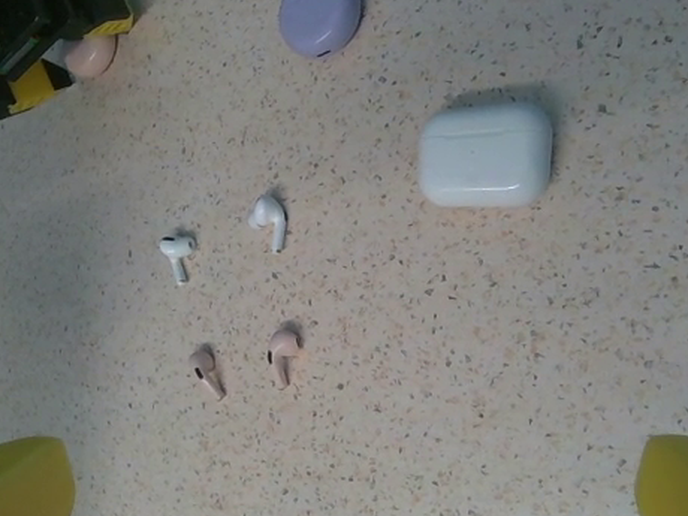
1. Suppose the white earbuds at pixel <268, 210> were carried across to the other side of the gripper. Would the gripper then be to the right of it, as the camera sees it?
No.
2. Suppose a half-photo thumbnail must exclude the white case at pixel <488, 154>. Which half, right or left, should it show?
Left.
3. Looking at a transparency of this image from its reverse side, is the white case at pixel <488, 154> to the right or left?
Left.
